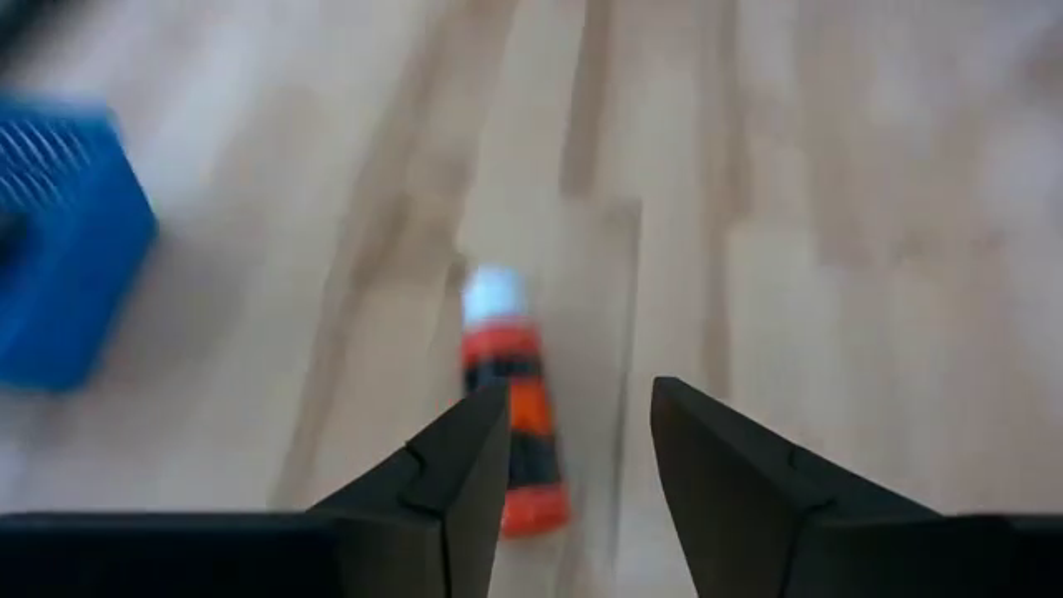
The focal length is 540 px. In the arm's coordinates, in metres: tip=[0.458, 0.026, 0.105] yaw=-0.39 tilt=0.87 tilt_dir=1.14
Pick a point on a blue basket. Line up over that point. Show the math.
Blue basket: pixel (90, 231)
Where the gripper would land: (556, 484)
Offset right in the image ~ -0.188 m
Offset up in the image ~ 0.095 m
Image right, in the arm's axes = (cos(yaw), sin(yaw)) = (cos(-0.39), sin(-0.39)) = (0.925, -0.380)
Image up, in the arm's axes = (-sin(yaw), cos(yaw)) = (0.380, 0.925)
Move = offset right * image right + offset up * image up = -0.188 * (0.925, -0.380) + 0.095 * (0.380, 0.925) = (-0.138, 0.159) m
Target = tip + move = (0.458, 0.026) + (-0.138, 0.159) = (0.320, 0.185) m
Length of the move = sqrt((-0.138)**2 + 0.159**2) = 0.211 m
Lined up before moving (within 0.02 m)? 0.211 >= 0.02, so no
